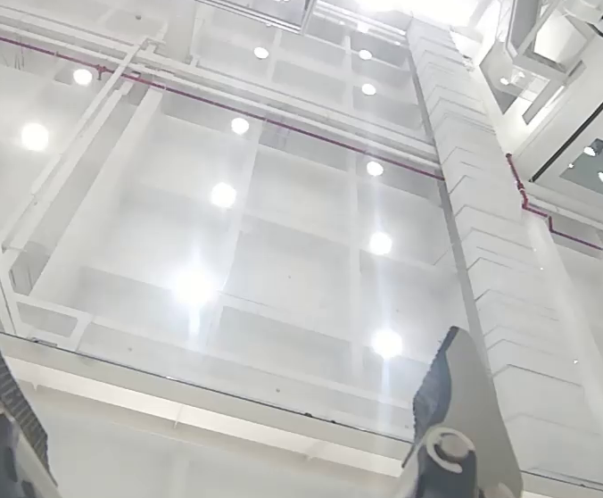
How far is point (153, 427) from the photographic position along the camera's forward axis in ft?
8.611

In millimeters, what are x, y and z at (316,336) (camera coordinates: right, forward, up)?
(120, 3405, -694)

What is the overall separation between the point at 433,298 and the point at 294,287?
1.435 meters

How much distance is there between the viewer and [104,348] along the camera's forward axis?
8.403 ft

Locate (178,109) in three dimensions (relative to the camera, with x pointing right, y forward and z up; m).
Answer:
(-1.277, 4.518, 1.462)

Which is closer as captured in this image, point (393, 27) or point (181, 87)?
point (181, 87)

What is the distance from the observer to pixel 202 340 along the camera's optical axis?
291.3 cm

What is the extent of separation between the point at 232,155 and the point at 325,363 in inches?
89.43

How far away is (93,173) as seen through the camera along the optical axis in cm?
353.8

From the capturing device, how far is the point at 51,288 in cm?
277.6

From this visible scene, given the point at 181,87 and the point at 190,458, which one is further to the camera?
the point at 181,87

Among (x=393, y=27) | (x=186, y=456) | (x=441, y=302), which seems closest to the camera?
(x=186, y=456)

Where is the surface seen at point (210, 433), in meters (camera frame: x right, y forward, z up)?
(-0.600, 2.734, -1.250)

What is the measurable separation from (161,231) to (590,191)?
17.931 feet

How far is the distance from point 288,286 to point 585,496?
247.0 centimetres

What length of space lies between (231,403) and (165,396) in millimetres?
418

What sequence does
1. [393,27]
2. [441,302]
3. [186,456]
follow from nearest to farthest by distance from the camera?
[186,456] < [441,302] < [393,27]

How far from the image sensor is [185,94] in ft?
15.158

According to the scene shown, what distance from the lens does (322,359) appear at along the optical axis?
3.302 meters

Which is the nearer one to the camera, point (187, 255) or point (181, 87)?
point (187, 255)

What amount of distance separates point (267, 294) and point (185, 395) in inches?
46.32

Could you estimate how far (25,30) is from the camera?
13.554 feet

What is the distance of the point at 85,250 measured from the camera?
3127 mm
